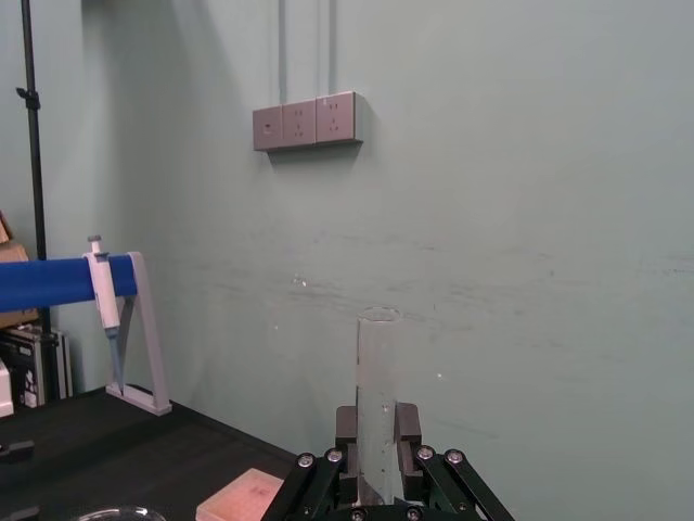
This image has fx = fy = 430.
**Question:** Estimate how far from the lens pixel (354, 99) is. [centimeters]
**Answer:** 79.7 centimeters

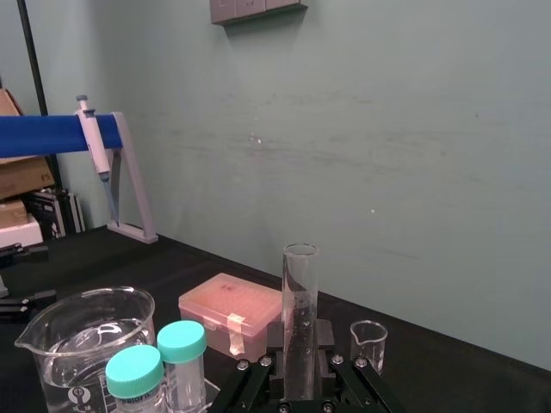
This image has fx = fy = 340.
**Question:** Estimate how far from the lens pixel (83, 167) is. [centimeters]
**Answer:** 156.4 centimeters

